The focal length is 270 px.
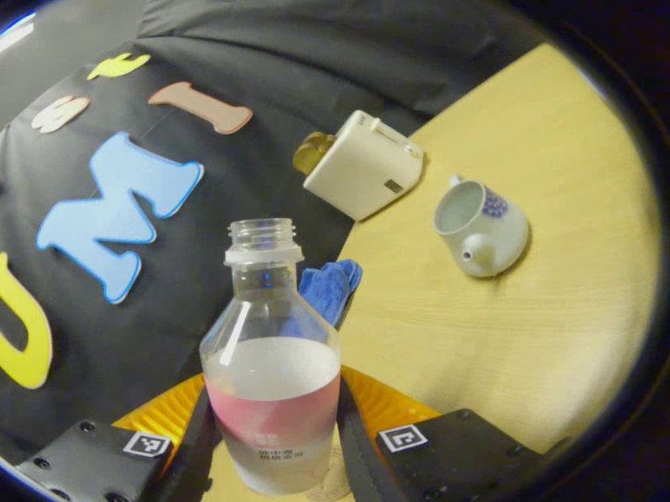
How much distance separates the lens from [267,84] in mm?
616

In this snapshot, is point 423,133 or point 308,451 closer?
point 308,451

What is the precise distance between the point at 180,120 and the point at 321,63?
1.528 ft

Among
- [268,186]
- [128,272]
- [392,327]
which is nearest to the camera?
[392,327]

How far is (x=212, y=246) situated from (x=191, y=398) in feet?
1.44

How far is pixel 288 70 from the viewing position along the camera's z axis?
626mm

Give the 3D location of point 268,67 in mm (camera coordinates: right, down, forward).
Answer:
(-158, -666, 613)

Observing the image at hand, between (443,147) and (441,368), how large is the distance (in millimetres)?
436

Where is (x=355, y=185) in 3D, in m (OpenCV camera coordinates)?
(0.044, -0.143, 0.495)

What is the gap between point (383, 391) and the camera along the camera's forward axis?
107 mm

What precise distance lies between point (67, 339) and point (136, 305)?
21.5 cm

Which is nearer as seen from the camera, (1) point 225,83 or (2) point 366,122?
(2) point 366,122

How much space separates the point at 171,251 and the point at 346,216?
1.347 feet

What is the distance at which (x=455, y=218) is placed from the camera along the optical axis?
23.0 centimetres

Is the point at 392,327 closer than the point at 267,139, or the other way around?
the point at 392,327

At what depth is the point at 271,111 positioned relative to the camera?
607mm

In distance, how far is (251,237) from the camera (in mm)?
97

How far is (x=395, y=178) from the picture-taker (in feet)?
1.48

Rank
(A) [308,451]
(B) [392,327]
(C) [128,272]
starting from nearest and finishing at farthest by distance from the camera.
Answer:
(A) [308,451] < (B) [392,327] < (C) [128,272]

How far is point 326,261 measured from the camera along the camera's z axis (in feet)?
1.93

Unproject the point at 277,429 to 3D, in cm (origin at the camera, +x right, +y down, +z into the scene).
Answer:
(-1.7, 8.1, 8.0)

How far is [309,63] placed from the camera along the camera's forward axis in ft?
2.06
